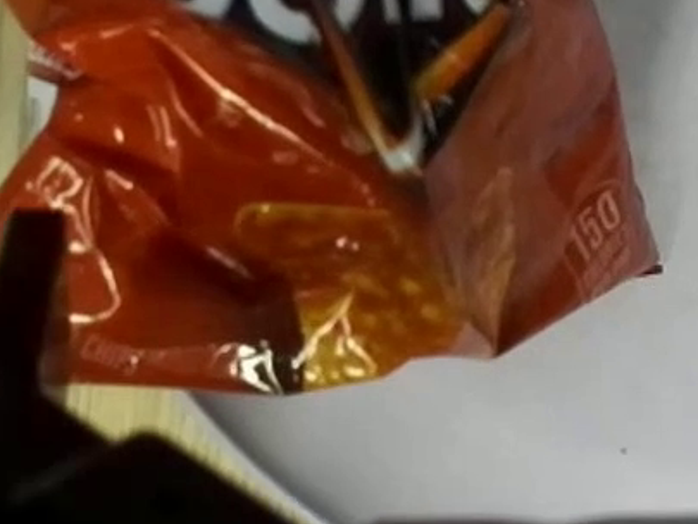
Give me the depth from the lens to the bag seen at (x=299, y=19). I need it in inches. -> 5.5in.
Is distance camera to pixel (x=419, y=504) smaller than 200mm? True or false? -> False.
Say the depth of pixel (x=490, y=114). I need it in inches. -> 7.0in.
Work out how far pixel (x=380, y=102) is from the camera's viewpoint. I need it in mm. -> 145mm.
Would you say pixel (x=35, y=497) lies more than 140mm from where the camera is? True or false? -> False.
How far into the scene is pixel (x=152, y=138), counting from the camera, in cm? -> 16.7cm.
